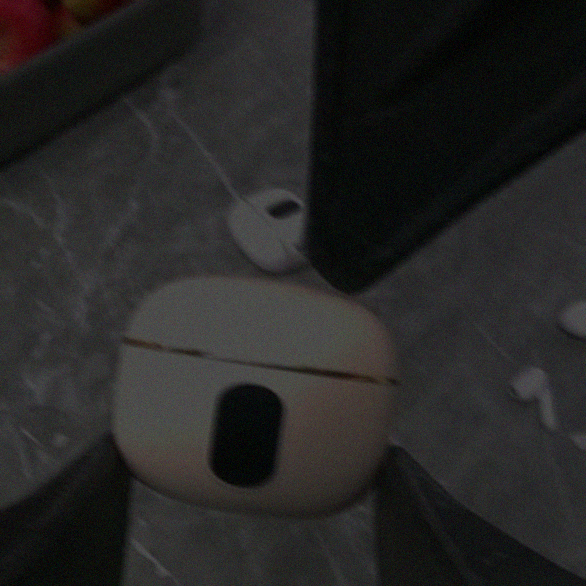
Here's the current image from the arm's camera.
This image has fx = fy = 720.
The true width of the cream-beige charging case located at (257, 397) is 5 centimetres.
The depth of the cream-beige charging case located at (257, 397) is 13 centimetres.
